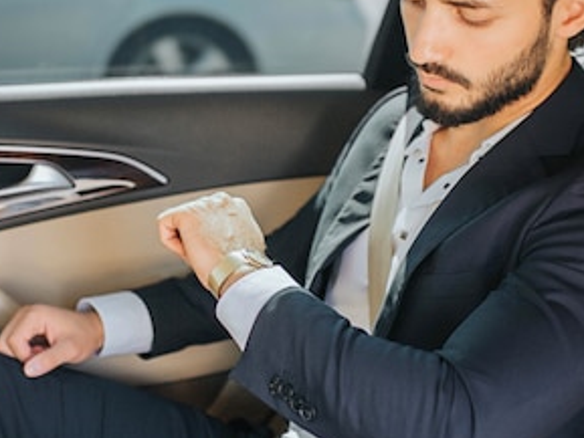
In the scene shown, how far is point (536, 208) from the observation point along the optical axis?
1.46 meters

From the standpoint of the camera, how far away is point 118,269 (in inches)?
84.4

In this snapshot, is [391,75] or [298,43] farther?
[298,43]

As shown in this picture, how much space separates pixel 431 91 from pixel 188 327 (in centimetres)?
55

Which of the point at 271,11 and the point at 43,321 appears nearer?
the point at 43,321

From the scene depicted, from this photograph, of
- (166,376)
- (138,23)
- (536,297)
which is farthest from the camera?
(138,23)

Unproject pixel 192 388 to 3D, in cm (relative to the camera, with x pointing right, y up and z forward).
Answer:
(-15, -26, 212)

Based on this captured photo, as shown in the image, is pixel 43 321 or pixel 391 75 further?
pixel 391 75

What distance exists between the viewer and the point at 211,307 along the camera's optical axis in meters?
1.90

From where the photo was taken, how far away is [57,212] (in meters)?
2.09

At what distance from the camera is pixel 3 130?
2067 mm

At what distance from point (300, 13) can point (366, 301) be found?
3968mm

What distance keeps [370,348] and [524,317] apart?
15 centimetres

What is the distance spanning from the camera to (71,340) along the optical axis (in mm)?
1783

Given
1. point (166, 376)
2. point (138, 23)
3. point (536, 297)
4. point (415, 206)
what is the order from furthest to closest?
point (138, 23), point (166, 376), point (415, 206), point (536, 297)

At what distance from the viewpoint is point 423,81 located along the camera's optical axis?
5.00 ft

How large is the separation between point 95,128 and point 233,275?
0.76 m

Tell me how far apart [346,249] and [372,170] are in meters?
0.12

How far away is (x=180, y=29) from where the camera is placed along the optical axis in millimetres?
5003

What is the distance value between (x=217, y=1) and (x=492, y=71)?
3.73 meters

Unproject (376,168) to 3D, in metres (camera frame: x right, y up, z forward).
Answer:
(0.11, 0.07, 1.78)

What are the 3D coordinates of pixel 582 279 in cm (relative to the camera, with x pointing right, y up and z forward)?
(29, -6, 137)

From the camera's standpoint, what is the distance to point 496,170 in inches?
59.8
